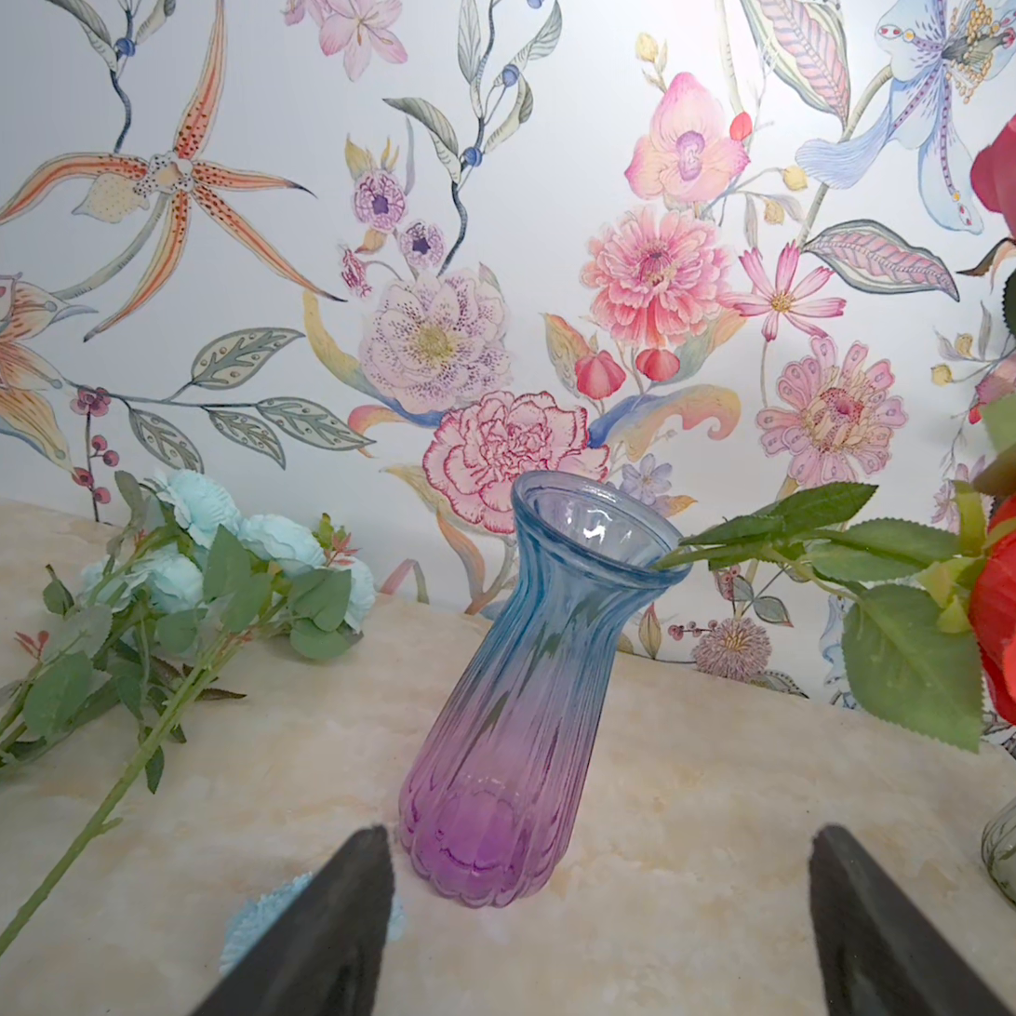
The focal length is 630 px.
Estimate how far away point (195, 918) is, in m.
0.30
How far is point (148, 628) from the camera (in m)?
0.38
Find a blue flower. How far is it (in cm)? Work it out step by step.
Location: (198, 499)
Opposite edges: (174, 471), (218, 528)
Span in the image = sqrt((218 - 174)^2 + (528 - 471)^2) = 72 px
Actual span: about 4.5 cm
Distance = focal length * actual span / span in the image = 630 * 4.5 / 72 = 39.4 cm
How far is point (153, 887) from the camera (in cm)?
30.2
